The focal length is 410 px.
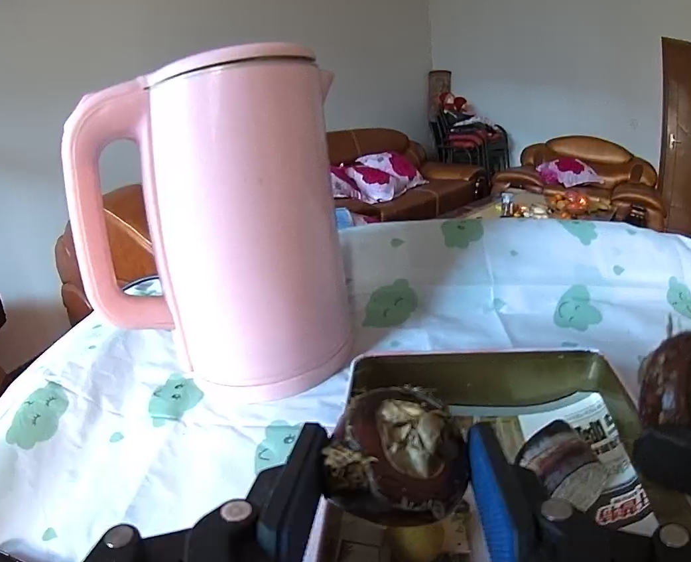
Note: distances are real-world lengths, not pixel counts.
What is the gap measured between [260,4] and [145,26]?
0.945 metres

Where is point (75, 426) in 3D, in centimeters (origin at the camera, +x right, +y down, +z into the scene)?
(-20.5, 9.8, 23.7)

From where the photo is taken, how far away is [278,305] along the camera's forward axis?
259 mm

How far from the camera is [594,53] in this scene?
10.186ft

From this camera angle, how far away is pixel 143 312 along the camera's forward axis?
260mm

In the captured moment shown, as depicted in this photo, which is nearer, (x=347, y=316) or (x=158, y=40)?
(x=347, y=316)

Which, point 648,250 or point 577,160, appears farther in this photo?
point 577,160

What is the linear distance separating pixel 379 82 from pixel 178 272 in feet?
12.934

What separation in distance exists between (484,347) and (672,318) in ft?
0.699

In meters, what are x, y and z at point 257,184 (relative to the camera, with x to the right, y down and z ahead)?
(-0.052, -0.057, 0.232)

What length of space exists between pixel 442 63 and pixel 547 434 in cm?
494.9

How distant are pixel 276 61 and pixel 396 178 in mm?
2780

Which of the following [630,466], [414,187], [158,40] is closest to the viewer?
[630,466]

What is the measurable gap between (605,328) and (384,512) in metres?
0.305

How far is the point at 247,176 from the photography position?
227 mm

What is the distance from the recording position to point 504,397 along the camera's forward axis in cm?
22.7

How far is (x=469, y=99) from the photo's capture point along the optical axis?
4.167 meters

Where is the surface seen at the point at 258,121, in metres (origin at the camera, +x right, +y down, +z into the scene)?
(-0.052, -0.093, 0.219)

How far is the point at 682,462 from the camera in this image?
0.067m

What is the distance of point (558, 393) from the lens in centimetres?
22.0

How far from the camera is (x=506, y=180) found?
327.1 cm

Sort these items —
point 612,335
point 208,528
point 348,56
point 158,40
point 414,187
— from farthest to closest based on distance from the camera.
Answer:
point 348,56
point 414,187
point 158,40
point 612,335
point 208,528

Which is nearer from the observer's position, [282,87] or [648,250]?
[282,87]
